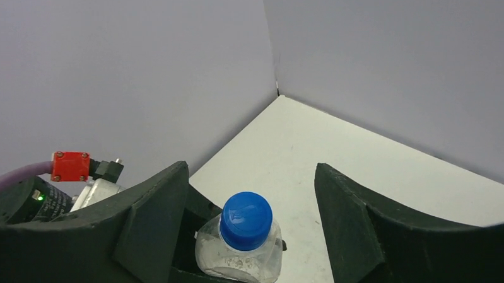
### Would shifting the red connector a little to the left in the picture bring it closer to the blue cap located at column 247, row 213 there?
No.

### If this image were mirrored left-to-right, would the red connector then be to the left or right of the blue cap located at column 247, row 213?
Right.

